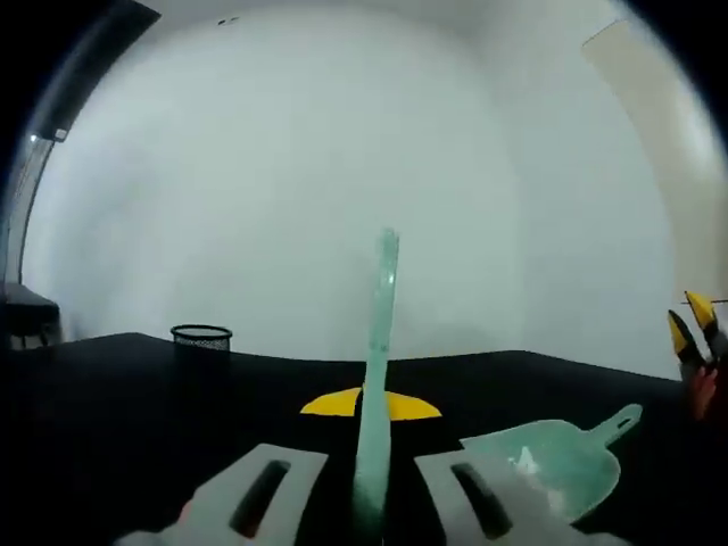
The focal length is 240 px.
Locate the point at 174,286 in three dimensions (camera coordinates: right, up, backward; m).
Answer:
(-0.507, -0.016, -0.464)

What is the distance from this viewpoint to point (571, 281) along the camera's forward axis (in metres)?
0.47

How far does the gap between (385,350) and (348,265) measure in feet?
1.52

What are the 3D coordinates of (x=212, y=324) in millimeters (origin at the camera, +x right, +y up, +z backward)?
(-388, -109, -485)

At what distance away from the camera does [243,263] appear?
1.670 feet

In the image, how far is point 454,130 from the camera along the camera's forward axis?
0.64 meters

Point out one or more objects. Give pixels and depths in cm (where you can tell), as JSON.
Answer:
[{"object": "black mesh pen cup", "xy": [201, 337]}, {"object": "mint-green dustpan", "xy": [551, 469]}, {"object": "black tabletop", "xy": [137, 421]}, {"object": "mint-green broom handle", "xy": [378, 341], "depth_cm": 10.6}]

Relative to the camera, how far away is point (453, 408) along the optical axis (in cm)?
28.2

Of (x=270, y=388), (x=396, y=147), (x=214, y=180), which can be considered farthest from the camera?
(x=396, y=147)

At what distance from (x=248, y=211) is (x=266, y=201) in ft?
0.17

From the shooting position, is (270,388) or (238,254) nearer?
(270,388)

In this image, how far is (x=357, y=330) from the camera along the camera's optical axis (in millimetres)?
558

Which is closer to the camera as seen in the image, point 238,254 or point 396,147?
point 238,254

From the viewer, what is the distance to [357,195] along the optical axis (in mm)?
571

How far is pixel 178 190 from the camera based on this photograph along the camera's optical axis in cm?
46.8

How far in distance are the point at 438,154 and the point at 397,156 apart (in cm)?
13.4

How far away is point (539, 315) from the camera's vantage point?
575 millimetres

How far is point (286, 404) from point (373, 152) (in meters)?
0.61
